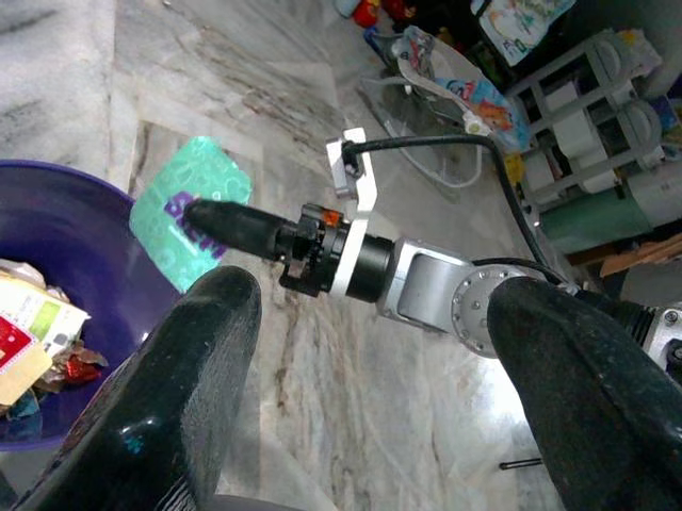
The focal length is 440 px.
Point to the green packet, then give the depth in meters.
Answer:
(164, 237), 0.309 meters

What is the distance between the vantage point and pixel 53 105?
796mm

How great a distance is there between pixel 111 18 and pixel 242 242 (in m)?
0.922

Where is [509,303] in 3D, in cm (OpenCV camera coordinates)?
(3.6, 1.0, 9.4)

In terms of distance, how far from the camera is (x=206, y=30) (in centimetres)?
112.3

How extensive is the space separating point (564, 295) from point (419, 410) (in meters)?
1.252

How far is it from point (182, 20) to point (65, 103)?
0.420m

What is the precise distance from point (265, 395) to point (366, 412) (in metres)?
0.304

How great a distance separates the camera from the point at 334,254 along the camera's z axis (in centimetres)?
29.5

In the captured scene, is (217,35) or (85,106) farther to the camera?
(217,35)

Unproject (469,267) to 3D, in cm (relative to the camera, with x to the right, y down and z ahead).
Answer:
(8.4, 0.7, 28.6)

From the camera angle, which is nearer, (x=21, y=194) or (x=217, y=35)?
(x=21, y=194)

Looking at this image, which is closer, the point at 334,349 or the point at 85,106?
the point at 85,106

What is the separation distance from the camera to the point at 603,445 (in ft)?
0.205

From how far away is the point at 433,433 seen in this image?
124.9 centimetres

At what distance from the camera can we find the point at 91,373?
0.566m

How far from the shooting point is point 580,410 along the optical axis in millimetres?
67

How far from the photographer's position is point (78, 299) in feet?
2.056
